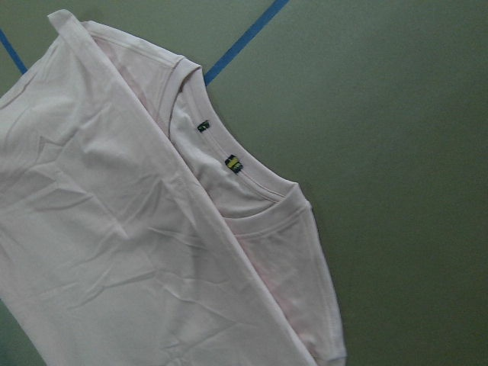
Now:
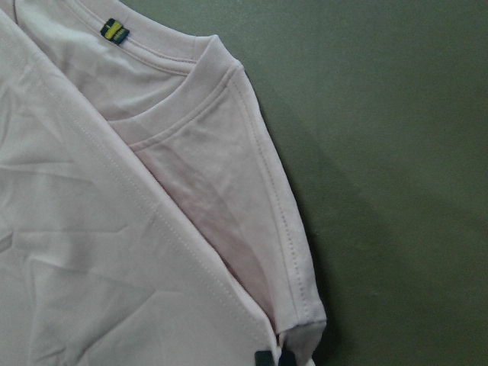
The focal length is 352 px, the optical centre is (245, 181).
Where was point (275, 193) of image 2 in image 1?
[321, 290]
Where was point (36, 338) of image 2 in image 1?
[165, 336]
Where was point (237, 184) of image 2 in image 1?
[298, 277]
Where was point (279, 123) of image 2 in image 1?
[329, 246]
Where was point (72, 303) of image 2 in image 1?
[189, 321]
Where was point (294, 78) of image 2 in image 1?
[343, 221]
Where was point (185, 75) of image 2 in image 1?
[274, 202]
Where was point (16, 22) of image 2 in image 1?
[167, 137]
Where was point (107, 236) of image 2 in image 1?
[213, 286]
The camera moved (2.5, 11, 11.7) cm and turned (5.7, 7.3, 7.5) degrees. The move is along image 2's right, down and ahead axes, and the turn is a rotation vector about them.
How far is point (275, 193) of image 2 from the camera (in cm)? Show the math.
In image 1: (321, 290)
Lens distortion: small
With the camera's turn undone = (321, 290) rotated by (-5.7, -7.3, -7.5) degrees = (293, 319)
Shift in y = 319 - 193 = 126 px
Pixels from centre = 319 - 181 = 138 px
Depth = (focal length × move down - pixels from centre × move ahead) / shift = (352 × 11 - 138 × 11.7) / 126 = (3872 - 1614.6) / 126 = 2257.4 / 126 = 17.9 cm
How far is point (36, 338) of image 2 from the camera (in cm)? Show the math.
In image 1: (165, 336)
Lens distortion: small
With the camera's turn undone = (165, 336) rotated by (-5.7, -7.3, -7.5) degrees = (136, 400)
Shift in x = 136 - 36 = 100 px
Pixels from centre = 136 - 245 = -109 px
Depth = (focal length × move right - pixels from centre × move ahead) / shift = (352 × 2.5 - (-109) × 11.7) / 100 = (880 - (-1275.3)) / 100 = 2155.3 / 100 = 21.6 cm
